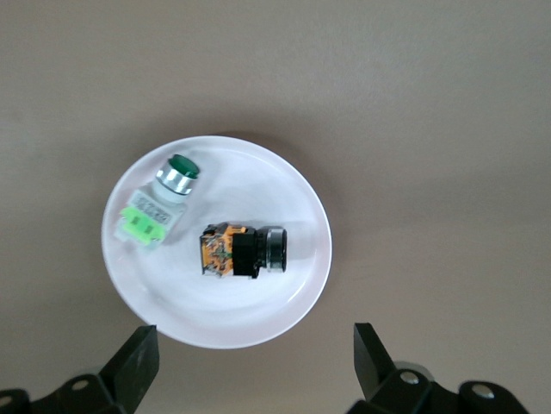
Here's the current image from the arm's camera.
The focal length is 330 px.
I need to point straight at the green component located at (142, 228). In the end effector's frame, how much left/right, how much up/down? left: 0.091 meters, up: 0.034 meters
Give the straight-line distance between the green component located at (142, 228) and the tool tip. 0.135 meters
